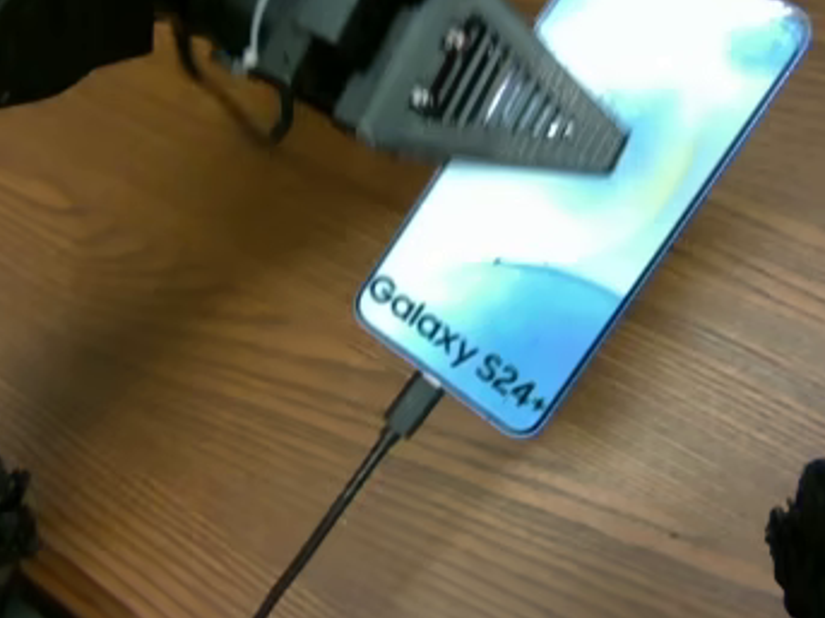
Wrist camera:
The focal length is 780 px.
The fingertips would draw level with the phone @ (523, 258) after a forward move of 15.6cm.
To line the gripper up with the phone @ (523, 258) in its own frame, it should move 3.4cm to the right and 5.0cm down.
